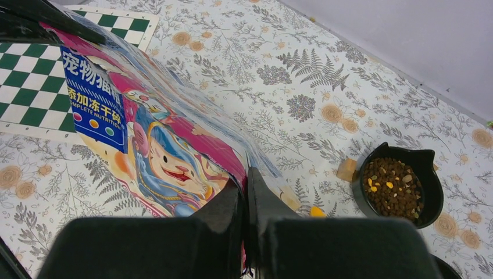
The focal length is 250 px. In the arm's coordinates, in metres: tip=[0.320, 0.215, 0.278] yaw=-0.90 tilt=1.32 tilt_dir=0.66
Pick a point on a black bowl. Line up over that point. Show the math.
Black bowl: at (416, 158)
Where the gripper would land: (243, 228)
Error right in the image ≈ 0.275 m
Error up in the image ≈ 0.099 m
Image right, in the arm's axes = (cos(yaw), sin(yaw)) = (cos(-0.90), sin(-0.90)) = (0.622, -0.783)
Image up, in the arm's axes = (-sin(yaw), cos(yaw)) = (0.783, 0.622)
Move = error right × image right + error up × image up = 0.275 × (0.622, -0.783) + 0.099 × (0.783, 0.622) = (0.249, -0.154) m
New position = tip + move = (0.320, 0.215) + (0.249, -0.154) = (0.569, 0.061) m
Length of the move = √(0.249² + (-0.154)²) = 0.293 m
Lined up already (within 0.02 m)? 0.293 ≥ 0.02, so no
